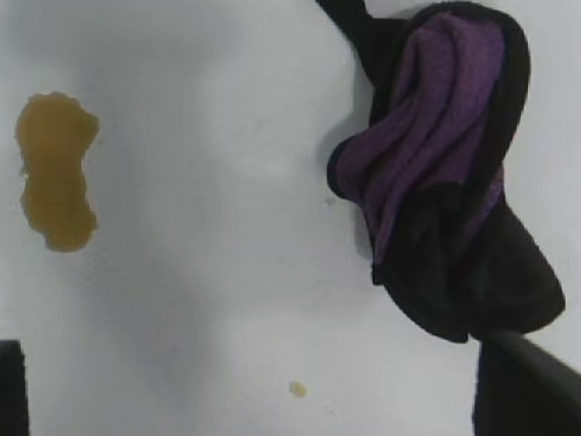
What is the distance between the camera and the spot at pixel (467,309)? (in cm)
23.8
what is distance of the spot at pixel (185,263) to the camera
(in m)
0.293
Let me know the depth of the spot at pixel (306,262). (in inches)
11.0
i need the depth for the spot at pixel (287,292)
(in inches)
11.1
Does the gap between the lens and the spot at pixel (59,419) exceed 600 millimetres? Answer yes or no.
No
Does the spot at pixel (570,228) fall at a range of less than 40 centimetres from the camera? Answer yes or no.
Yes
